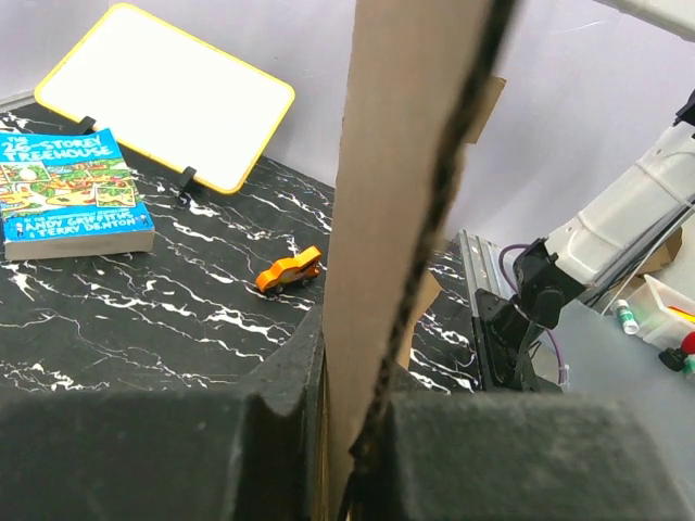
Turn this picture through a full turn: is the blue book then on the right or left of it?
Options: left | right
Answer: left
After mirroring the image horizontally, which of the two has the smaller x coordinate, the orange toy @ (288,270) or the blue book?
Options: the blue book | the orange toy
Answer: the orange toy
